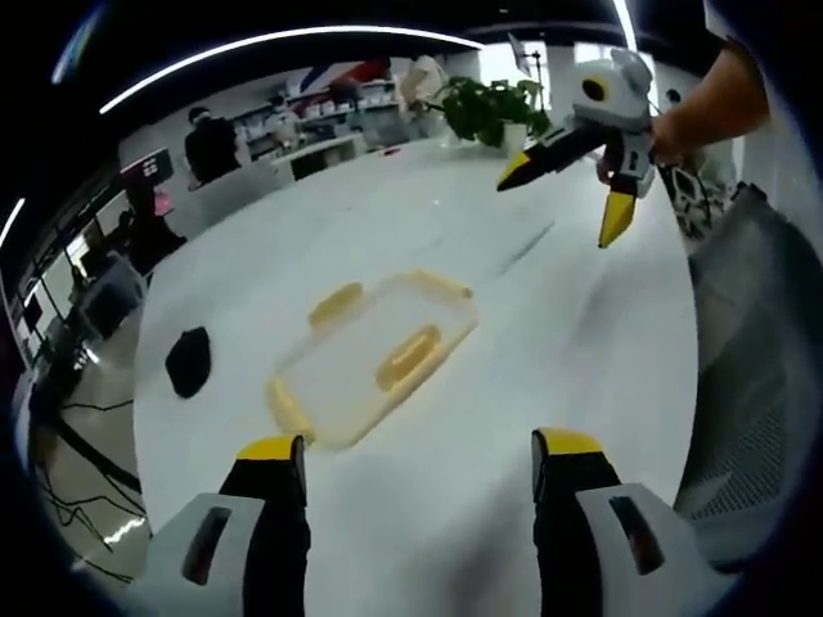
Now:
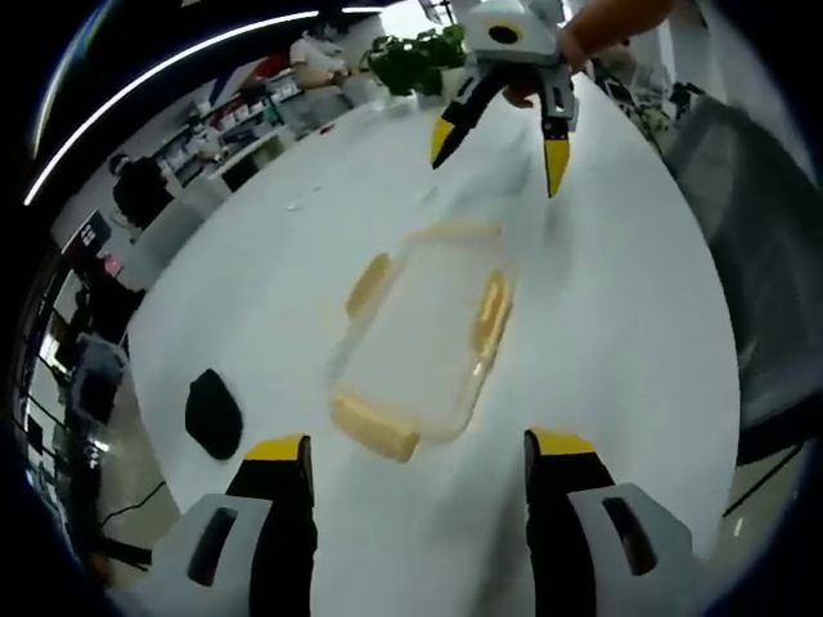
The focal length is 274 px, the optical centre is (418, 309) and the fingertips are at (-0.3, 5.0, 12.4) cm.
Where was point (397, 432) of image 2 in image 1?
[299, 424]
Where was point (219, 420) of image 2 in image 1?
[192, 367]
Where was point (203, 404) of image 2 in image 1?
[186, 351]
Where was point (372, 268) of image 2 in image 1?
[342, 292]
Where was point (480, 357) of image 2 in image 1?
[386, 394]
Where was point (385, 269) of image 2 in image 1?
[355, 297]
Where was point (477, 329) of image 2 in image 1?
[385, 370]
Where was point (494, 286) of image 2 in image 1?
[422, 338]
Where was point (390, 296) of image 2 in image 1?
[355, 322]
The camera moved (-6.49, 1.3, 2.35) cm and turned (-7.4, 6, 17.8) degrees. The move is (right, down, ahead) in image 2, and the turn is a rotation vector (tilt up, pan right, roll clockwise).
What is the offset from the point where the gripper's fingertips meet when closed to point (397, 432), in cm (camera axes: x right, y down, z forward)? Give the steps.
Same point in image 1: (299, 424)
Lens distortion: too large to triangulate
Depth by eye ≈ 14.6 cm
Right of the camera ≈ -1.2 cm
Down from the camera ≈ 7.1 cm
Offset = (right, down, depth) − fingertips = (-1.2, 7.1, 14.6) − (-0.3, 5.0, 12.4) = (-0.9, 2.1, 2.2) cm
Between the fingers? no
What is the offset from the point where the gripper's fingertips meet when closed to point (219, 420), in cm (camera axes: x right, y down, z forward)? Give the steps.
Same point in image 1: (192, 367)
Lens distortion: too large to triangulate
Depth by eye ≈ 17.6 cm
Right of the camera ≈ -17.4 cm
Down from the camera ≈ 9.7 cm
Offset = (right, down, depth) − fingertips = (-17.4, 9.7, 17.6) − (-0.3, 5.0, 12.4) = (-17.1, 4.7, 5.2) cm
Between the fingers? no
